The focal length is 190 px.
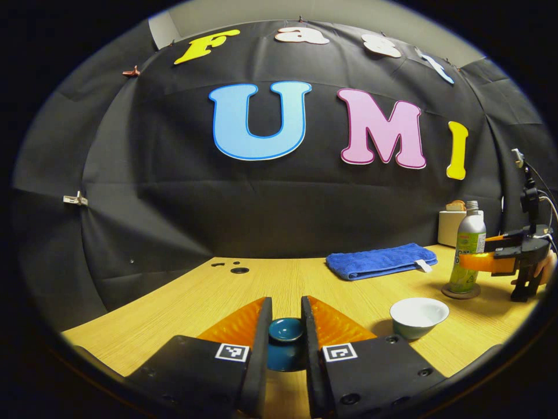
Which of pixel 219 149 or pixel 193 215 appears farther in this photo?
pixel 193 215

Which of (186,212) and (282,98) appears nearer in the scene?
(282,98)

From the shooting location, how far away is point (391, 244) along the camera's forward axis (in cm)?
61.7

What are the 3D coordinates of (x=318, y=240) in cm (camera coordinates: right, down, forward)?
(13.3, 11.8, 61.3)

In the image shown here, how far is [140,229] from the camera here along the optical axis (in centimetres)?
50.8

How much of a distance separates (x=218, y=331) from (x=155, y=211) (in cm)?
61.6

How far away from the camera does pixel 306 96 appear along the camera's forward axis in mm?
494

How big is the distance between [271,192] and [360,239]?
1.194ft

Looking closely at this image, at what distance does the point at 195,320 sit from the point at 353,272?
0.367 meters

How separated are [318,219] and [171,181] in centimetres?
51.0

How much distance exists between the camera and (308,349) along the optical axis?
0.063m

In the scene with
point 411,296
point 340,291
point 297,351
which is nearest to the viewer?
point 297,351

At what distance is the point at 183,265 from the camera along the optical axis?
58.6cm

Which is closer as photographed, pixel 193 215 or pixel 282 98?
pixel 282 98

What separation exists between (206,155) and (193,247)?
36.1cm

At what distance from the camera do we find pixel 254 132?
20.38 inches

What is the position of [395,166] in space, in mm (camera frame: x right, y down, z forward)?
(405, -175, 543)

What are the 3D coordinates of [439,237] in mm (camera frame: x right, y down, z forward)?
(717, 139, 593)

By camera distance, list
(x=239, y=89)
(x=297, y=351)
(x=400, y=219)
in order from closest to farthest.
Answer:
(x=297, y=351)
(x=239, y=89)
(x=400, y=219)

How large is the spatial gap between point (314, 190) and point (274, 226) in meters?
0.184

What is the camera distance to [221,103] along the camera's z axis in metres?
0.492

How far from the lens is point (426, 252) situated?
44.7 centimetres

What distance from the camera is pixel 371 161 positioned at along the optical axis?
54.1 cm
